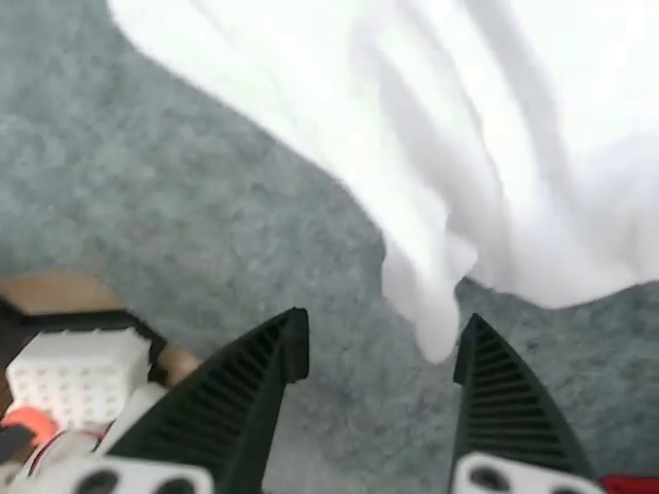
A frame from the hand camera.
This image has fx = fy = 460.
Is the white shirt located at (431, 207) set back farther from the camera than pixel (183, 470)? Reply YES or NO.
YES
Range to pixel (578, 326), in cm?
approx. 13.7 centimeters
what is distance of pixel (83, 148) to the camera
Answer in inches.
approx. 5.2 inches
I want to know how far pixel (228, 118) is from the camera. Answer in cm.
approx. 12.0 centimeters
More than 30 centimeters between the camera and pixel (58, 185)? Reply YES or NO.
NO
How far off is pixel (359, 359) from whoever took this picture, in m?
approx. 0.161 meters
